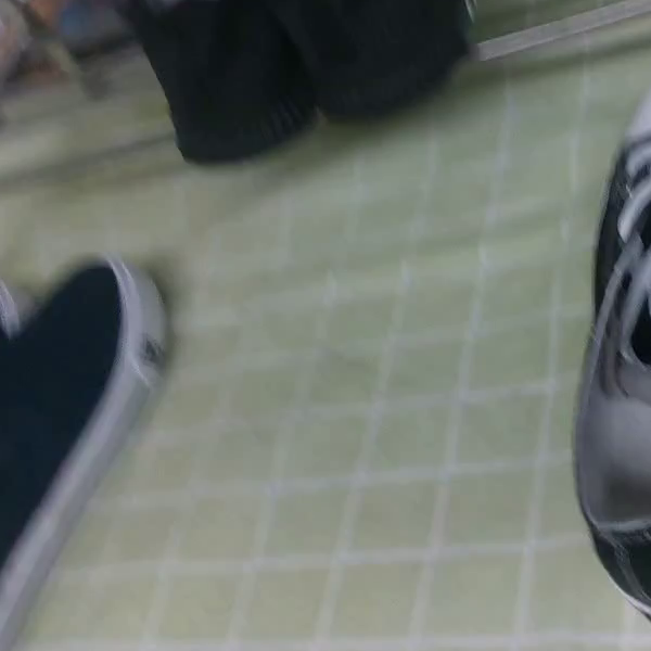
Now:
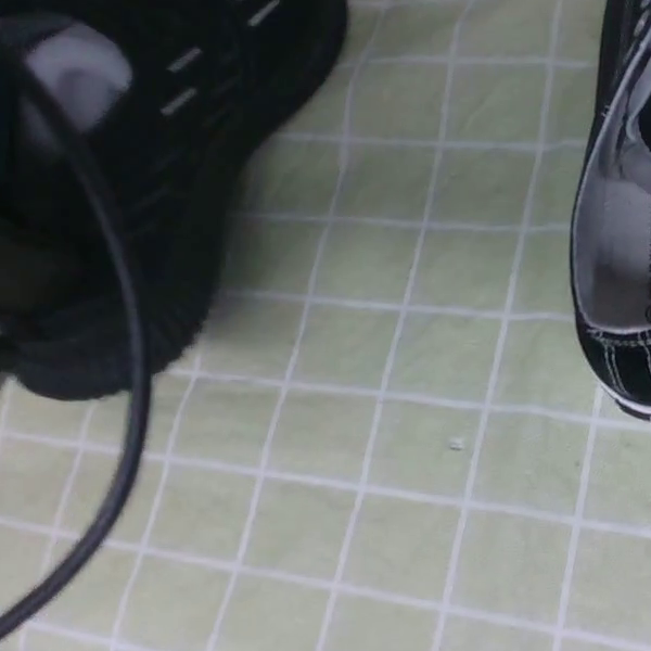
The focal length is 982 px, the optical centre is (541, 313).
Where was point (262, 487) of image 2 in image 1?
out of view
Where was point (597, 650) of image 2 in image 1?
out of view
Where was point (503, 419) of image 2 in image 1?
out of view
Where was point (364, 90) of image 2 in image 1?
[385, 358]
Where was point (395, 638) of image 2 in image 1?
out of view
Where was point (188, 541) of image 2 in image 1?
out of view
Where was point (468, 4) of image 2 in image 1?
[474, 271]
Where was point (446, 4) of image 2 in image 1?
[455, 274]
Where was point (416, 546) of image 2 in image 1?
out of view
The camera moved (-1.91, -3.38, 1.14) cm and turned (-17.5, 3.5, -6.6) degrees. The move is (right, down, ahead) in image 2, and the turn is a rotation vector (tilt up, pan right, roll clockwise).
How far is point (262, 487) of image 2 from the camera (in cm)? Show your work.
Same point in image 1: out of view, so can't triangulate
Depth ≈ 42.3 cm
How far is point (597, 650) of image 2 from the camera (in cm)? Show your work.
Same point in image 1: out of view, so can't triangulate
Depth ≈ 35.9 cm
